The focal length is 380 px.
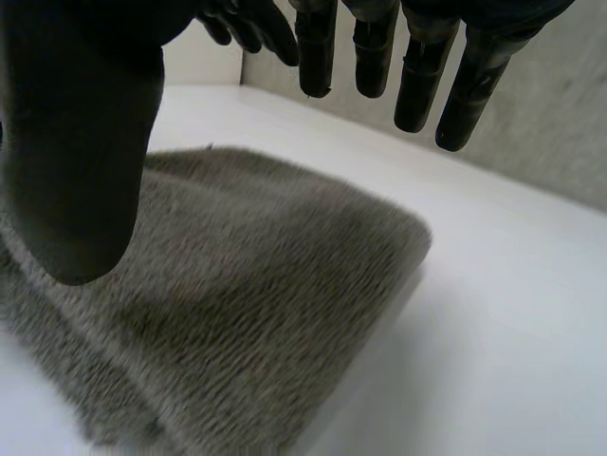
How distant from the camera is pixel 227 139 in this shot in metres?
0.598

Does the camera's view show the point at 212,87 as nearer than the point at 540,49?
No

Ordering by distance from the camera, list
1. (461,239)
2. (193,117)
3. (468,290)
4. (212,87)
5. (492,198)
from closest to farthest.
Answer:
(468,290) → (461,239) → (492,198) → (193,117) → (212,87)

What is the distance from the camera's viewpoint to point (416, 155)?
64.3cm

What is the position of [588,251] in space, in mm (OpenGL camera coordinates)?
(336, -31, -431)

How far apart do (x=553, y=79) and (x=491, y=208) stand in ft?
0.714

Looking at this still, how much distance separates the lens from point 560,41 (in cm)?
51.5

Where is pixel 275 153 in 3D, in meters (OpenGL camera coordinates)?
(-0.038, 0.109, -0.570)

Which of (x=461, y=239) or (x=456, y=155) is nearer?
(x=461, y=239)

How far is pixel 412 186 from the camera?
1.732 ft

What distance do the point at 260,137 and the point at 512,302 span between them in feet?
1.466

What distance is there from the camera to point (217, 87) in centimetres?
88.2

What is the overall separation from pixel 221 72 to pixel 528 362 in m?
0.849

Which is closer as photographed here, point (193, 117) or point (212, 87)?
point (193, 117)

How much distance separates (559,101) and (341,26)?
0.406 meters

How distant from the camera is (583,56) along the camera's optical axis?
50.4cm

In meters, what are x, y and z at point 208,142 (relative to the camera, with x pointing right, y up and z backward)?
(-0.142, 0.128, -0.576)

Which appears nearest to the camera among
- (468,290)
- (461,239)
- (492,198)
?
(468,290)

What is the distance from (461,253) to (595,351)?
0.453 feet

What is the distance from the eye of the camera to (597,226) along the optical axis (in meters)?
0.493

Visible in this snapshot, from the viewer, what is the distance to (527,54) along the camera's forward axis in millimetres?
543

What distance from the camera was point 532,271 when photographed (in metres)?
0.380

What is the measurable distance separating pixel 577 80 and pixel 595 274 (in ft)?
0.951
